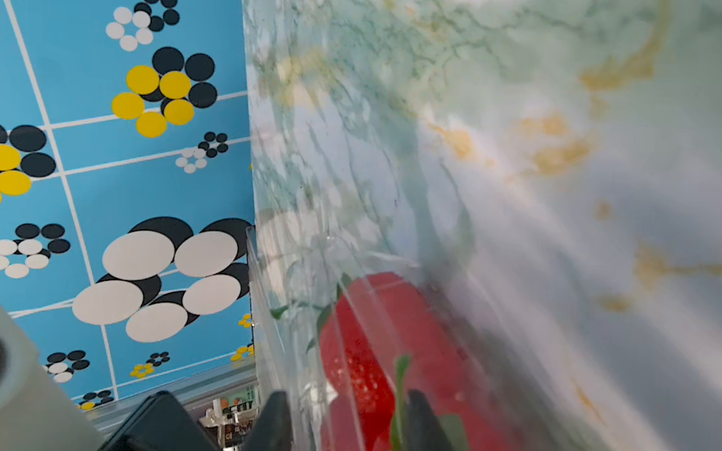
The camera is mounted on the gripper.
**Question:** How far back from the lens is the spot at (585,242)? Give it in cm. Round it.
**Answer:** around 9 cm

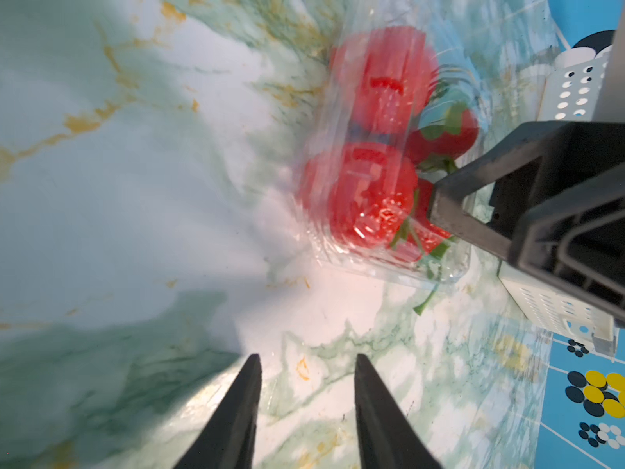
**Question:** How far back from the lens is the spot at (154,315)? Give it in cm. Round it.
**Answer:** around 8 cm

